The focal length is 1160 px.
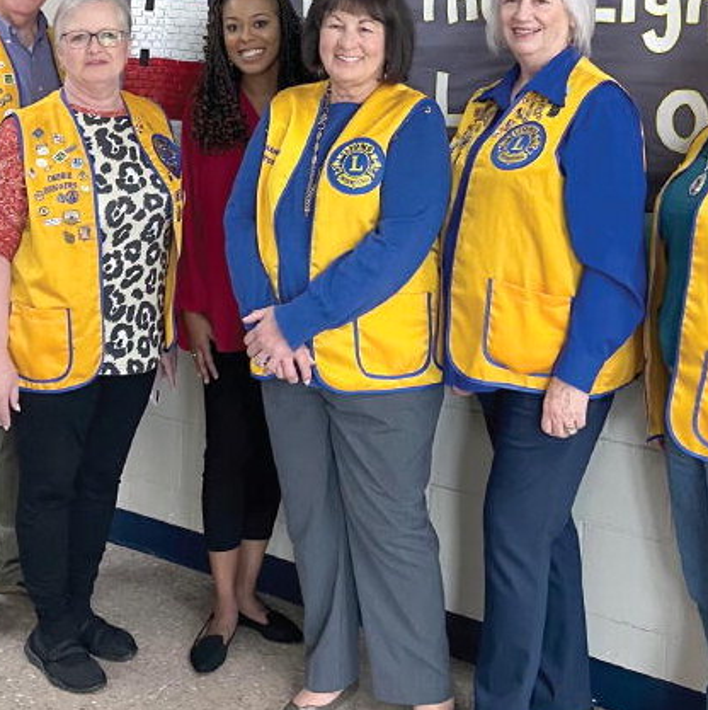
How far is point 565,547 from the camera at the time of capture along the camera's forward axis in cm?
230

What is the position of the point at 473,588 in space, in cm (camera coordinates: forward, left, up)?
(264, -27, -53)

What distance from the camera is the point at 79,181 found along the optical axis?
2.31m

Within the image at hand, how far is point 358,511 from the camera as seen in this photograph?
2.20 meters

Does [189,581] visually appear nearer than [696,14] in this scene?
No

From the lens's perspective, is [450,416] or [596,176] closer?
[596,176]

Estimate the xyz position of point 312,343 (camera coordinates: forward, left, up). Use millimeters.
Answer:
(2102, 75, 22)

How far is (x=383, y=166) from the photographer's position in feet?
6.65

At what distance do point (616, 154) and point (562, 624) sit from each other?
3.15ft

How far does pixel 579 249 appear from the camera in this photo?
6.24 ft

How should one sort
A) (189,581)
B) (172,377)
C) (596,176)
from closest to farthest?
(596,176), (172,377), (189,581)

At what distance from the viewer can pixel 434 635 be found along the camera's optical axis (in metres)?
2.24

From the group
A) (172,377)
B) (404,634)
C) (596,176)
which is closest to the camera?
(596,176)

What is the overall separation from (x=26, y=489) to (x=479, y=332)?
3.56 feet

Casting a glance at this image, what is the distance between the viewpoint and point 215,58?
2.42 meters

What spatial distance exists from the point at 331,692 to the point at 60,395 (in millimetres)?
826

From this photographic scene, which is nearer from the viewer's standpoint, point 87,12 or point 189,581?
point 87,12

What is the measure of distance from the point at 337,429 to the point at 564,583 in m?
0.56

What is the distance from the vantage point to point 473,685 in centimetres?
236

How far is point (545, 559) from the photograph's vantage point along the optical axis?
2072 mm

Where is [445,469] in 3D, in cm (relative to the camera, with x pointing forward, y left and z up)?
(263, -21, -26)

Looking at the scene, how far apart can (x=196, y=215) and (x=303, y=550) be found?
758mm

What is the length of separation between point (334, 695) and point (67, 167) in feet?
3.94
